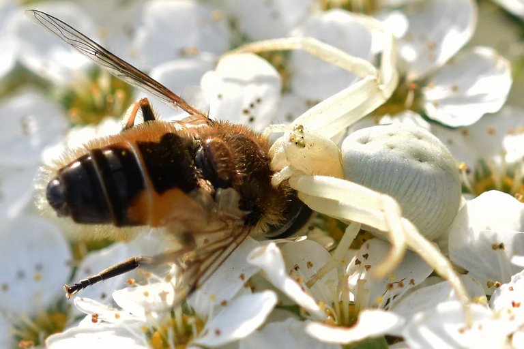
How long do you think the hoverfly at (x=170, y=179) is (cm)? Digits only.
1.5
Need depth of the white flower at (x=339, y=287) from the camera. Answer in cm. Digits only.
5.8
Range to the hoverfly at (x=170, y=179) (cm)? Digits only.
5.4
